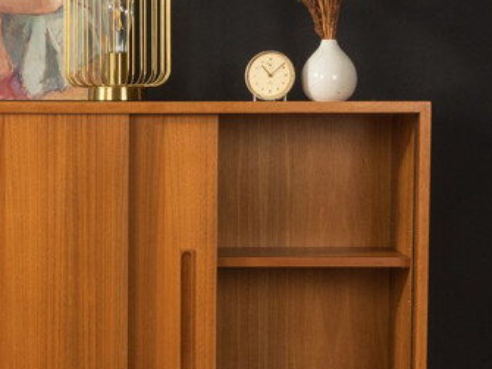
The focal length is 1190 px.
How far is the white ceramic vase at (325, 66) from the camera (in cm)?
325.2
